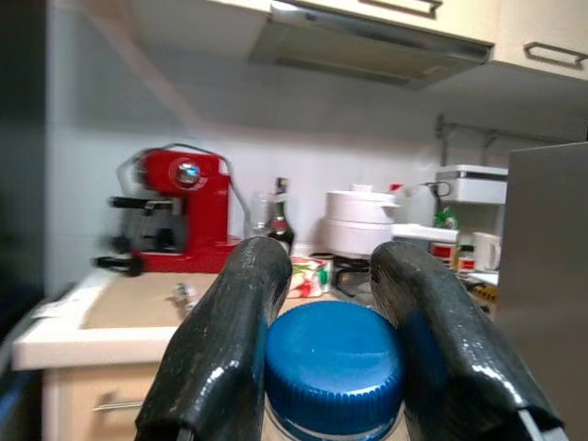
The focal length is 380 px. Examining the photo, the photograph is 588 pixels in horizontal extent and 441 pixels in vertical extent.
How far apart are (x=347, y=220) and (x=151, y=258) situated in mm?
478

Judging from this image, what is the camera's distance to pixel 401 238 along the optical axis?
1.01m

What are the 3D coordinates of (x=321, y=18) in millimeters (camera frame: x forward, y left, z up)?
(782, -51, 426)

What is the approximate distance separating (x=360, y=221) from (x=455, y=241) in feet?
0.82

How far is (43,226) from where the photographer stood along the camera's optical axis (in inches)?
36.38

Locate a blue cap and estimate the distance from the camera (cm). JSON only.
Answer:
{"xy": [333, 363], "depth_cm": 6.7}

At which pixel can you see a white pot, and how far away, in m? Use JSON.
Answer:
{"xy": [361, 217], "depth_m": 0.940}

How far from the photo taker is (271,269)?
8.4cm

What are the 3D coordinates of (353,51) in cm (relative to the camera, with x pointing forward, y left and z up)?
(93.9, -14.2, 42.6)

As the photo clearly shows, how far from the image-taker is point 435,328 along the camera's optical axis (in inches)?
2.48

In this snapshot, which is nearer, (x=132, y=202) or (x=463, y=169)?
(x=132, y=202)

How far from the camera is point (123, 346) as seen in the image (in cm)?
49.0

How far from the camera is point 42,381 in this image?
1.576 feet

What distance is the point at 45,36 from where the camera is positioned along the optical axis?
35.35 inches

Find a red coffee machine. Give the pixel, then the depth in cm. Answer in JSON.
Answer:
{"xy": [189, 206], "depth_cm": 84.9}

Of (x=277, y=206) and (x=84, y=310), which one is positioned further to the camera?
(x=277, y=206)

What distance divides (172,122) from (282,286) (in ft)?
3.35

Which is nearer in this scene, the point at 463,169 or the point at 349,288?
the point at 349,288

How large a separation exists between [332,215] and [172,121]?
50.2cm

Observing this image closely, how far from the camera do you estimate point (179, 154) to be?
0.83 m
